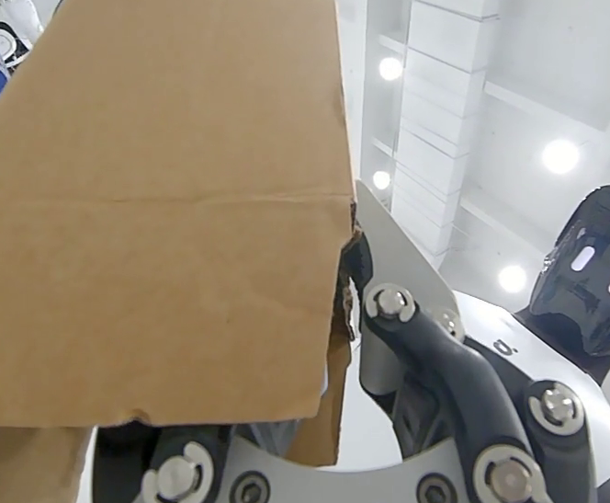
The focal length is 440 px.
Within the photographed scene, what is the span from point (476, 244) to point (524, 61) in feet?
8.436

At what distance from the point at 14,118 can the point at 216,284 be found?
6.0 centimetres

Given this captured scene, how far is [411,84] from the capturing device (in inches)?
219.53

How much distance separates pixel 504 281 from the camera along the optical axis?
5.927 metres

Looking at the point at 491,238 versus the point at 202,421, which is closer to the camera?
the point at 202,421

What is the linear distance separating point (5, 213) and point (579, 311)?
607mm

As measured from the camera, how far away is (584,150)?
4.579 meters

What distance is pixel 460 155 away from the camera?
557.4cm

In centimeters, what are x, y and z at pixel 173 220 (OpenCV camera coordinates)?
(-2.4, -0.6, 8.2)

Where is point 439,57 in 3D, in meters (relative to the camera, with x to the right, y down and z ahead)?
(1.688, -2.421, 5.149)

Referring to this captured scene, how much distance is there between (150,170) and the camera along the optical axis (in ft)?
0.284

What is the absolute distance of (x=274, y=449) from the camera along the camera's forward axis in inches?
3.09

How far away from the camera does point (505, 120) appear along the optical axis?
5.161 meters

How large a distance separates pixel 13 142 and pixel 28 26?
2247 mm

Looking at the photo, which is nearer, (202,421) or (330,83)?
(202,421)

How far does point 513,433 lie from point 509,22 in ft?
19.154

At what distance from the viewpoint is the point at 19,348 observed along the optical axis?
0.237 feet

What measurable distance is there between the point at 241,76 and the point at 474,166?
619.1 centimetres

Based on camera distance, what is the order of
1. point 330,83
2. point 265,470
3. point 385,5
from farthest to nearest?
point 385,5 > point 330,83 > point 265,470

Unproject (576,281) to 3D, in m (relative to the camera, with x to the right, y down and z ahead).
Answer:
(0.341, 0.040, 0.533)

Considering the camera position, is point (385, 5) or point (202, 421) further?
point (385, 5)

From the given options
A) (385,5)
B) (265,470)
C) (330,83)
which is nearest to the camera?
(265,470)

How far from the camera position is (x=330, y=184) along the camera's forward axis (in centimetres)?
8.6
